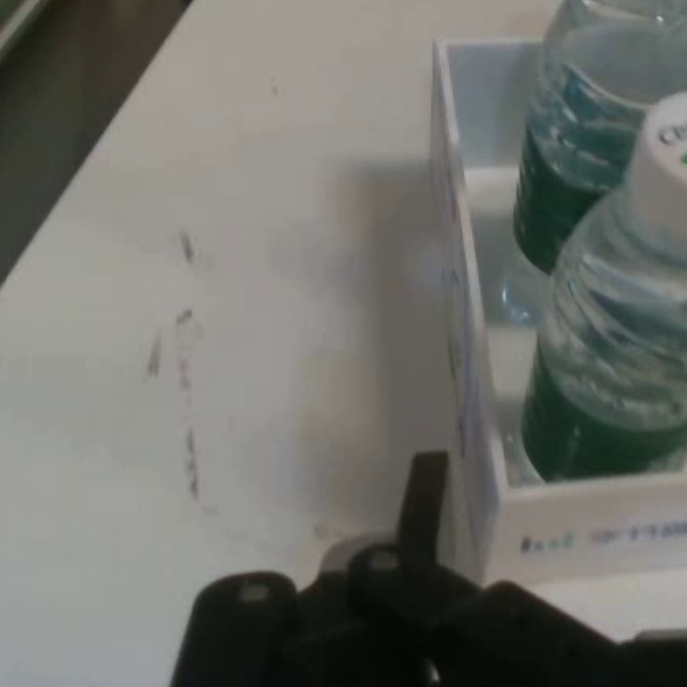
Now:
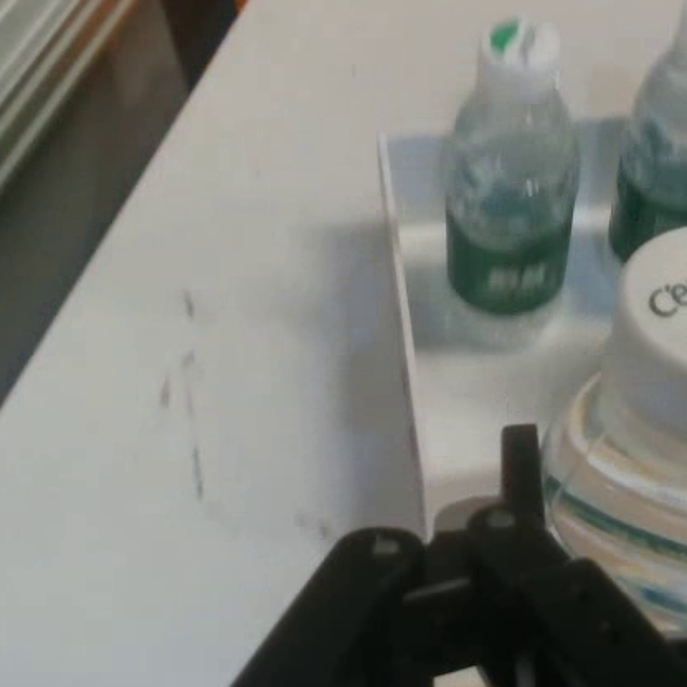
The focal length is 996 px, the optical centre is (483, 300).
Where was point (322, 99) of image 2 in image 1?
[354, 10]
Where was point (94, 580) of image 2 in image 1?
[56, 597]
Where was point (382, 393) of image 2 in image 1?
[426, 371]
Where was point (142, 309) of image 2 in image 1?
[129, 252]
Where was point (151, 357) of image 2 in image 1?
[137, 312]
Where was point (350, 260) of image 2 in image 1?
[387, 203]
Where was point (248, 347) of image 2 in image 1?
[260, 305]
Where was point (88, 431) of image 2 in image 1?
[55, 403]
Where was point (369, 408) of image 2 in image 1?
[409, 389]
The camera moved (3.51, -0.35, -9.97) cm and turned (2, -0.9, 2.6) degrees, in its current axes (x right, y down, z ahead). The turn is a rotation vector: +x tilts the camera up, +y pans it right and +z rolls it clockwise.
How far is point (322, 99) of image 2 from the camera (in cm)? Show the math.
Same point in image 1: (354, 10)
Lens distortion: small
Corrected for the turn = (354, 10) rotated by (-2, 0.9, -2.6) degrees = (359, 54)
Parallax in y = 54 - 99 = -45 px
Pixels from centre = 54 - 300 = -246 px
Depth = (focal length × move down - pixels from centre × move ahead) / parallax = (996 × (-0.35) - (-246) × (-9.97)) / (-45) = (-348.6 - 2452.62) / (-45) = -2801.22 / (-45) = 62.2 cm
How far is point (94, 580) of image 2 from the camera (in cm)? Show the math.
Same point in image 1: (56, 597)
Lens distortion: small
Corrected for the turn = (56, 597) rotated by (-2, 0.9, -2.6) degrees = (84, 652)
Parallax in y = 652 - 580 = 72 px
Pixels from centre = 652 - 300 = 352 px
Depth = (focal length × move down - pixels from centre × move ahead) / parallax = (996 × (-0.35) - 352 × (-9.97)) / 72 = (-348.6 - (-3509.44)) / 72 = 3160.84 / 72 = 43.9 cm
